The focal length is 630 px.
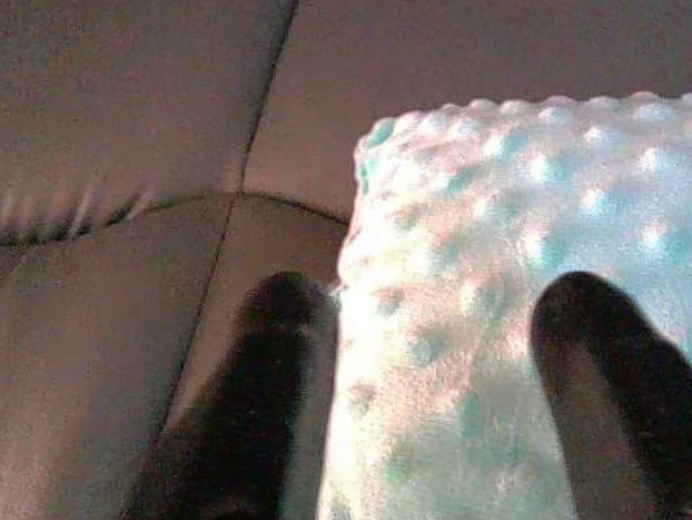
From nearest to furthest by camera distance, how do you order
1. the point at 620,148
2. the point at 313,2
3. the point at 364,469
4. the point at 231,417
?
the point at 231,417, the point at 364,469, the point at 620,148, the point at 313,2

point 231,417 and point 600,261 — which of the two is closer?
point 231,417

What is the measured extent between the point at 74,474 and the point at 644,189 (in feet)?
0.794

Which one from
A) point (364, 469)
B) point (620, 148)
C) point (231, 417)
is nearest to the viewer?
point (231, 417)

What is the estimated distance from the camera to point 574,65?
0.284 m

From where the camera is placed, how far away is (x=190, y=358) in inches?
10.97

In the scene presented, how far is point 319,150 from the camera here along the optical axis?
12.26 inches

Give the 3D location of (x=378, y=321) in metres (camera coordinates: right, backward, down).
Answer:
(0.008, -0.148, 0.015)

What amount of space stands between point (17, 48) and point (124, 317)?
0.211 metres

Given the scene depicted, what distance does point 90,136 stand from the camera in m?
0.353

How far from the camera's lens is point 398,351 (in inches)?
5.45

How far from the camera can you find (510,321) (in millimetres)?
132

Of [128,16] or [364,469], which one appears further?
[128,16]

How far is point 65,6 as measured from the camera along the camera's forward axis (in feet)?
1.327

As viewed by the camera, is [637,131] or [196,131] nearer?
[637,131]

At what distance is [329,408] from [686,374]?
4.8cm

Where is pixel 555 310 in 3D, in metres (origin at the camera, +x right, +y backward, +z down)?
(0.035, -0.101, 0.009)

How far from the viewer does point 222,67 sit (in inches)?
13.96

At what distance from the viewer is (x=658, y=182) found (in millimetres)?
144

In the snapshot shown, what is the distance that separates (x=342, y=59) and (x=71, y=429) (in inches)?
8.73

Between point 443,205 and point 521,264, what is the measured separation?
1.31 inches

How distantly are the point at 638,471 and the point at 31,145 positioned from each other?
371 mm

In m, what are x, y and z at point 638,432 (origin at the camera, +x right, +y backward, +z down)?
(0.032, -0.065, 0.019)
